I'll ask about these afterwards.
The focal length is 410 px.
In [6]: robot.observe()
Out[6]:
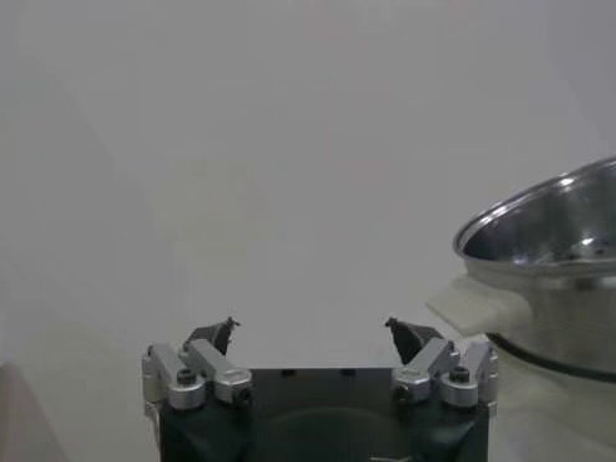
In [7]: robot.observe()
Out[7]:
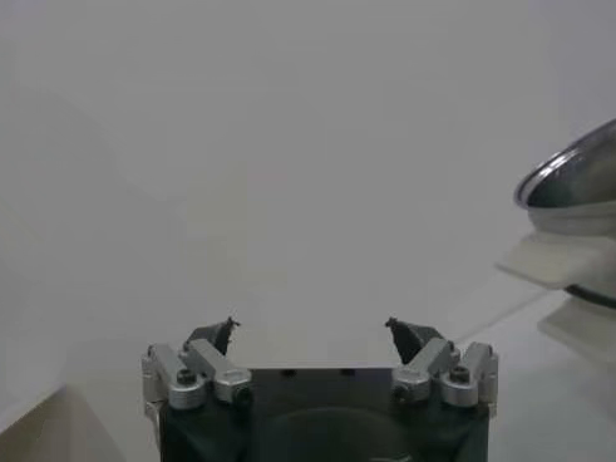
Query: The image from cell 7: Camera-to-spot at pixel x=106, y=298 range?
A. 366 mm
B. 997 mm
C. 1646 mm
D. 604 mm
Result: D
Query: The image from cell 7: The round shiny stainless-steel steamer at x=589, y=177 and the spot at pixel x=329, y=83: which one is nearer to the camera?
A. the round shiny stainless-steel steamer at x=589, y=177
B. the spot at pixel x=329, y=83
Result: A
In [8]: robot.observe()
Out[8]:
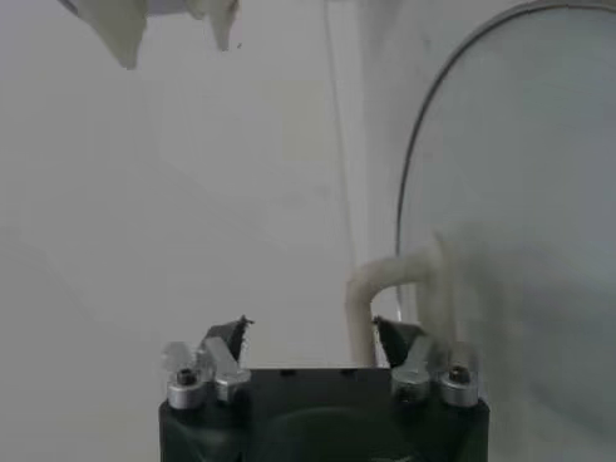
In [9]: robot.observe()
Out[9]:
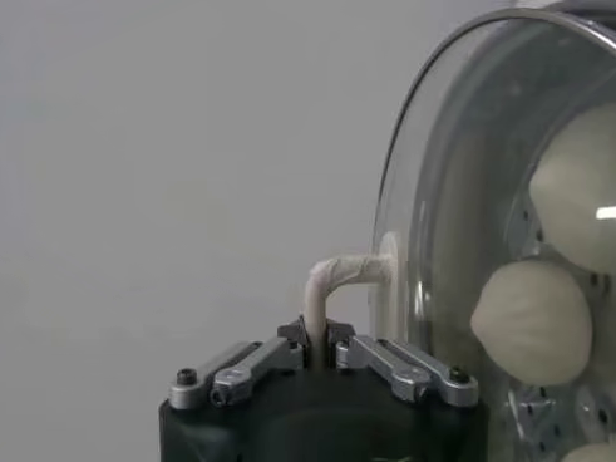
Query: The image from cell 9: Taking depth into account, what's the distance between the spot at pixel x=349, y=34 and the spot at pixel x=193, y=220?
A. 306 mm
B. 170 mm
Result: A
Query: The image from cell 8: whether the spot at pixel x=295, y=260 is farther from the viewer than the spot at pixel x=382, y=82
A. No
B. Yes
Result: B
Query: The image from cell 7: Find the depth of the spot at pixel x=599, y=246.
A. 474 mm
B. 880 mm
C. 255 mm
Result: C
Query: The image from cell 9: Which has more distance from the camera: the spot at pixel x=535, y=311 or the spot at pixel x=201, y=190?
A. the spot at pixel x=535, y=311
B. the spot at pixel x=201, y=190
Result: B
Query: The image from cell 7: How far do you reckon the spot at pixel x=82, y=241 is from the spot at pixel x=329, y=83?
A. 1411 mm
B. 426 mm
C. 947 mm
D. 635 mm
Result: B
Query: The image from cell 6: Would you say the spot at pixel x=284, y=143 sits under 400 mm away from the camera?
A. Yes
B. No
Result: B
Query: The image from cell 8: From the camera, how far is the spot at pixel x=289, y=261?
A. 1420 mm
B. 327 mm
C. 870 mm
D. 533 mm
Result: D
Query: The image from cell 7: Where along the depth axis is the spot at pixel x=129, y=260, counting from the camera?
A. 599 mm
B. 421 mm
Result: A
